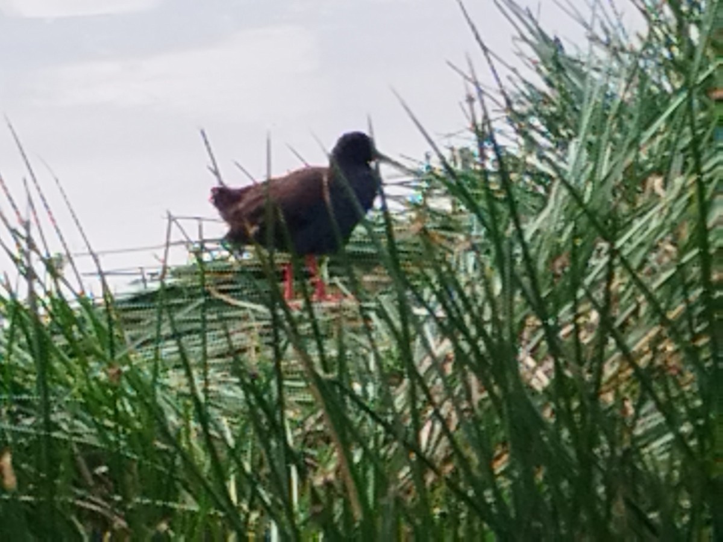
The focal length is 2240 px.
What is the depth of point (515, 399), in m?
1.382
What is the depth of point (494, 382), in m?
1.394
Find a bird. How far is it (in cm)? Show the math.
Location: (306, 206)
Endpoints: (232, 244), (390, 159)
Span in the image = √((390 − 232)² + (244 − 159)²) = 179 px
Physical span ≈ 21.5 cm
Depth = focal length × physical span / span in the image = 2240 × 21.5 / 179 = 269.1 cm
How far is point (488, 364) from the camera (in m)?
1.400
